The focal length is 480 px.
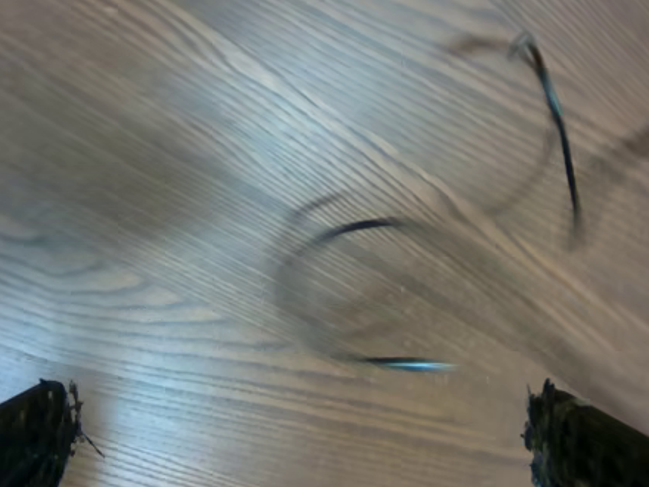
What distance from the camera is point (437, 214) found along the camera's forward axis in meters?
0.369

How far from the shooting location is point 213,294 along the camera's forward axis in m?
0.335

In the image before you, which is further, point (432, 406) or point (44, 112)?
point (432, 406)

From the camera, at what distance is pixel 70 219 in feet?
0.966

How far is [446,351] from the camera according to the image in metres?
0.407

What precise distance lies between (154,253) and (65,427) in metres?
0.231

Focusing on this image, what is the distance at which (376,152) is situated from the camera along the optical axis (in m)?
0.341

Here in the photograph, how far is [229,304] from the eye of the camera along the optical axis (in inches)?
13.41

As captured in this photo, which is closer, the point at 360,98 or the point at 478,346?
the point at 360,98

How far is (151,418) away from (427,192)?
26.4 cm

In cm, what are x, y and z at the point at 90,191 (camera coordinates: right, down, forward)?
(-14.6, -3.3, 29.4)

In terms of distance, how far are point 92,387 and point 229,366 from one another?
96mm

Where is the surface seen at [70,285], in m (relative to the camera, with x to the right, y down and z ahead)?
(-0.166, 0.027, 0.306)

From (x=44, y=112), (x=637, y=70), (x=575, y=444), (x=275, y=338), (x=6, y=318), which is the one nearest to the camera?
(x=575, y=444)

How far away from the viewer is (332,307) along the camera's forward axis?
0.365 metres

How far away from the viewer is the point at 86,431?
0.337 metres

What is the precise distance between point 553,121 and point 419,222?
0.433 feet

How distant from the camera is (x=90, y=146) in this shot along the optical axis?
28.7 centimetres

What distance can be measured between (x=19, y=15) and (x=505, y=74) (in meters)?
0.316

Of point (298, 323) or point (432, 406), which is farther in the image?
point (432, 406)

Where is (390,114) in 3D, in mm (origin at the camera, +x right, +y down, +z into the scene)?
(46, -90, 336)

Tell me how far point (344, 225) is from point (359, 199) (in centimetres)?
2.1

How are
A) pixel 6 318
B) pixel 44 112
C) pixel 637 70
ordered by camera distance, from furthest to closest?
pixel 637 70 → pixel 6 318 → pixel 44 112
